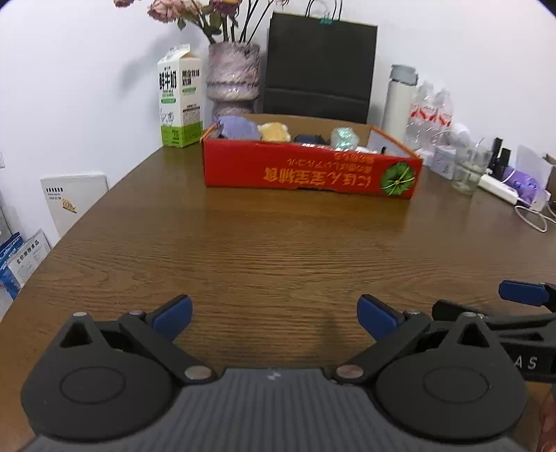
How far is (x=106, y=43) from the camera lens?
0.52 metres

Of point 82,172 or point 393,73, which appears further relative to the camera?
point 82,172

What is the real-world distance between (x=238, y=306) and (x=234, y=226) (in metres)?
0.11

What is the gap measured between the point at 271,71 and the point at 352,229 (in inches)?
17.28

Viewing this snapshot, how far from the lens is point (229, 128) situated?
33.7 cm

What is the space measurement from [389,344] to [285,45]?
62.1 cm

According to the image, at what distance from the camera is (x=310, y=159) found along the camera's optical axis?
0.34 m

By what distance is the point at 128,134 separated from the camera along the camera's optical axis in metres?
0.71

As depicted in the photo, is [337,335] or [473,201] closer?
[337,335]

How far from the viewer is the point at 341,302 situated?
20.6 cm

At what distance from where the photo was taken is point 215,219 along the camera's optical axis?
0.30 meters

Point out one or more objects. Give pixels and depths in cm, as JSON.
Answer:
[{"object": "bare table", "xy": [278, 243], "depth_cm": 26.6}]

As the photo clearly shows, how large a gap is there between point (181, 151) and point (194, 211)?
265 millimetres

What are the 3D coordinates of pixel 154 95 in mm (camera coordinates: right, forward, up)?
(-366, 640, 414)

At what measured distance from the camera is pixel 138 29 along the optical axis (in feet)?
1.68

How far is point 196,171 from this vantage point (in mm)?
414

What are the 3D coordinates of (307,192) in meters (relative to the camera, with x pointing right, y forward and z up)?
(0.045, 0.367, 0.059)

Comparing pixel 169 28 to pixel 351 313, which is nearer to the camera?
pixel 351 313
